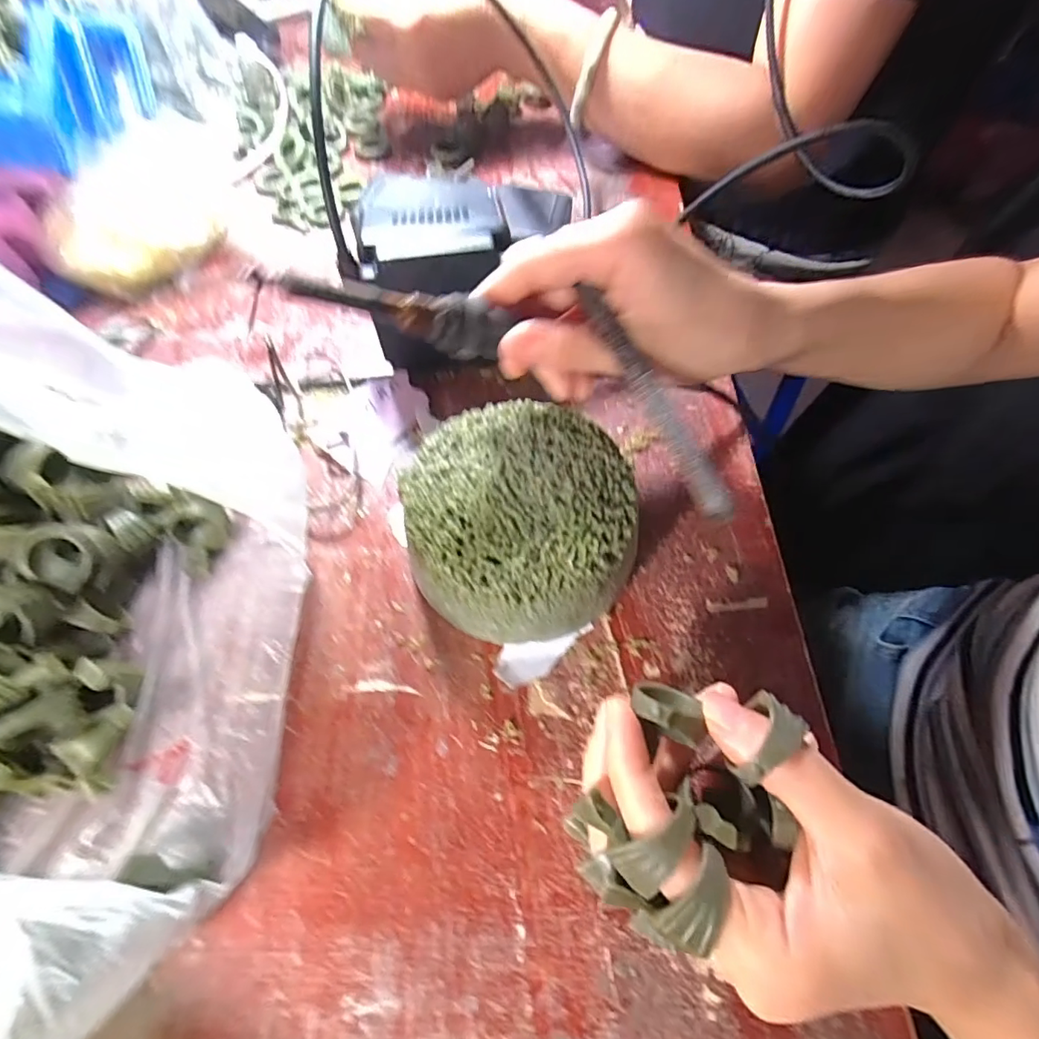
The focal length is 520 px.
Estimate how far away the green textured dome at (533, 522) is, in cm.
23.9
